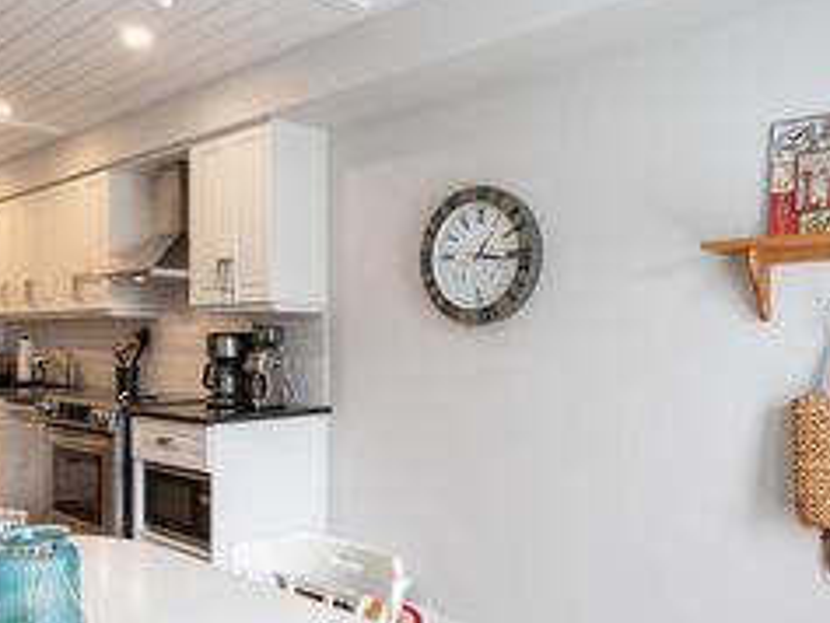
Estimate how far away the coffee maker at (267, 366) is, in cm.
368.8
